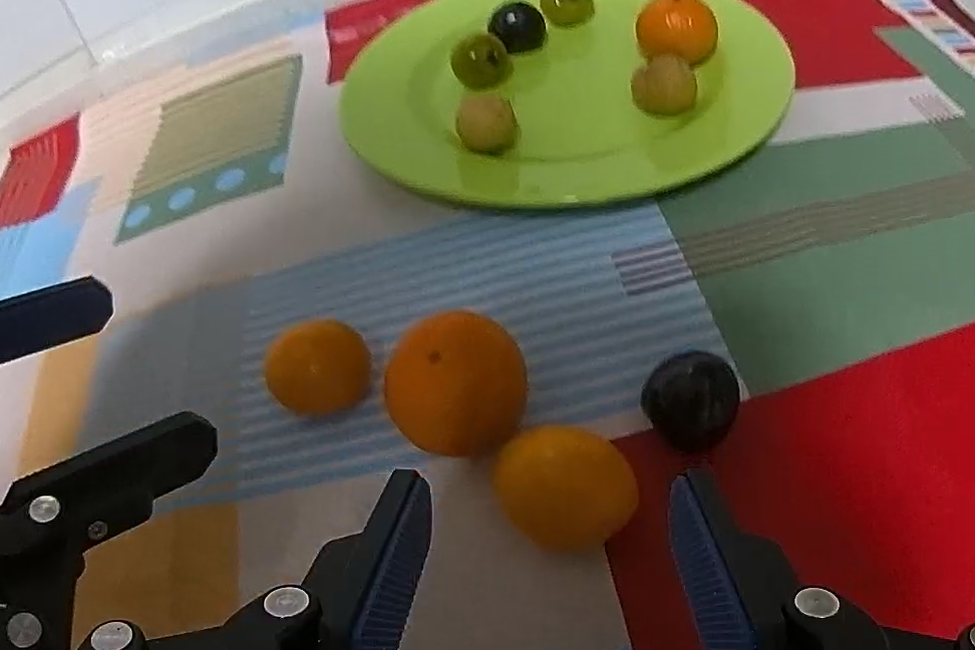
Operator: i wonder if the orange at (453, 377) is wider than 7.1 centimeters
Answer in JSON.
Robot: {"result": false}
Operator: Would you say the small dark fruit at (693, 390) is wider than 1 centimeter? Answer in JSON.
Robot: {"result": true}
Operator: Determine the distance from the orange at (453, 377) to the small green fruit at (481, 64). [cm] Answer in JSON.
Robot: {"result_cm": 18.2}
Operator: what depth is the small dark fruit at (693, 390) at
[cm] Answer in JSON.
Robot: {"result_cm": 16.4}
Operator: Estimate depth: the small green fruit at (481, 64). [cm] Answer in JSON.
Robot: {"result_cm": 27.9}
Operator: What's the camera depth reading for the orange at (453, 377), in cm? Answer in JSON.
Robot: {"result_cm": 16.1}
